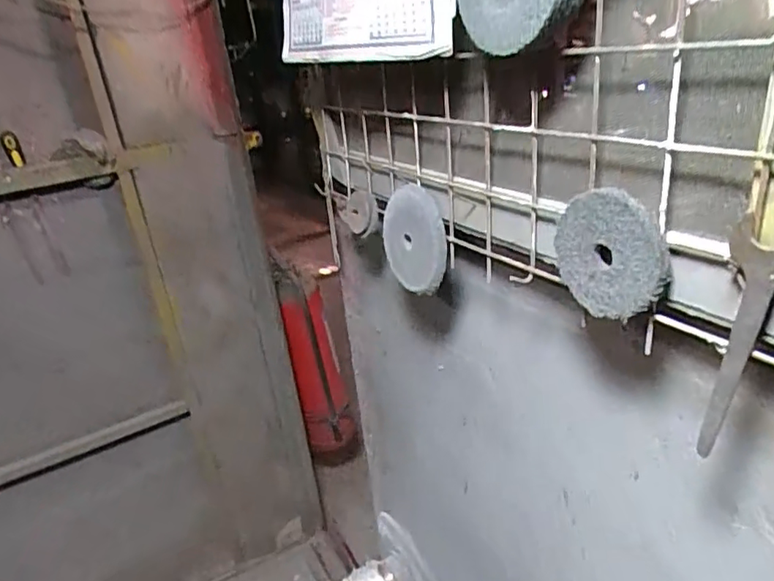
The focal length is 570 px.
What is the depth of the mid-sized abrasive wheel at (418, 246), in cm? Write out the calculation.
Opposite edges: (409, 183), (422, 294)
Actual span ≈ 12.3 cm
Apparent span = sqrt((422 - 409)^2 + (294 - 183)^2) = 112 px
Depth = focal length * actual span / apparent span = 570 * 12.3 / 112 = 62.6 cm
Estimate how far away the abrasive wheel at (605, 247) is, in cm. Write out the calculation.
Opposite edges: (611, 187), (611, 320)
Actual span ≈ 9.2 cm
Apparent span = 320 - 187 = 133 px
Depth = focal length * actual span / apparent span = 570 * 9.2 / 133 = 39.4 cm
